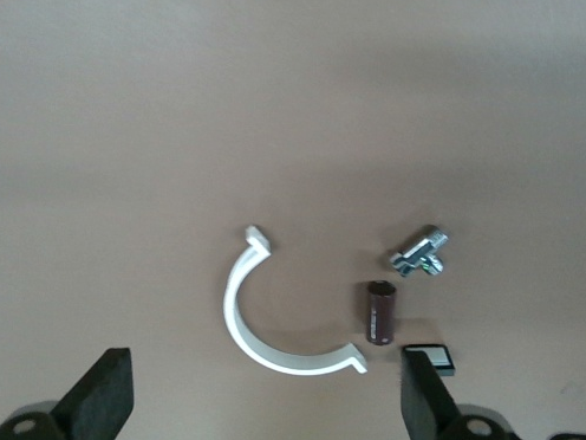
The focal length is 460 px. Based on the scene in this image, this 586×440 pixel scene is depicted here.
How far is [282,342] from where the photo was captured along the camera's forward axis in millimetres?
506

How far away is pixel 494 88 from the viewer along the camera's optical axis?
0.403 meters

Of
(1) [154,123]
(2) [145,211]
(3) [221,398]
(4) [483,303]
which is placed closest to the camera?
(1) [154,123]

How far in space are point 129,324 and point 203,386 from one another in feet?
0.367

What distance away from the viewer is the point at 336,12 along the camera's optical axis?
1.239 feet

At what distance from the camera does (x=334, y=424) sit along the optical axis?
551mm

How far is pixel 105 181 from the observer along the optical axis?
0.434 metres

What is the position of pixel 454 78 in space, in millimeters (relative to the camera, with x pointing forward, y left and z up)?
(399, -143, 125)

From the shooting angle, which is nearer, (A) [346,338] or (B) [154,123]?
(B) [154,123]

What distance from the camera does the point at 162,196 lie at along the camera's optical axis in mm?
440

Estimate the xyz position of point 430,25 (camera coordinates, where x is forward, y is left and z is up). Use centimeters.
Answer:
(38.2, -11.7, 16.6)

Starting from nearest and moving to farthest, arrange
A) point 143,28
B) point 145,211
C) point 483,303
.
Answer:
point 143,28
point 145,211
point 483,303

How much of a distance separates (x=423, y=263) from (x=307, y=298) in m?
0.124

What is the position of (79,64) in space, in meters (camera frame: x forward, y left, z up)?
(0.393, 0.186, 0.136)

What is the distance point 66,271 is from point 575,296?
1.755 feet

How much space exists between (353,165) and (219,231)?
0.147 metres

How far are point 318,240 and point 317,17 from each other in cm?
20.7

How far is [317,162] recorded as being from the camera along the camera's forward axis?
1.405 feet

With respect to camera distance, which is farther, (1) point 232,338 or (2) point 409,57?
(1) point 232,338

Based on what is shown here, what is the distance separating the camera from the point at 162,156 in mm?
425

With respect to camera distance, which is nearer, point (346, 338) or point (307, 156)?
point (307, 156)

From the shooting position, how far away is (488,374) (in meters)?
0.525

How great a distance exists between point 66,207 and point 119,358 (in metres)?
0.348
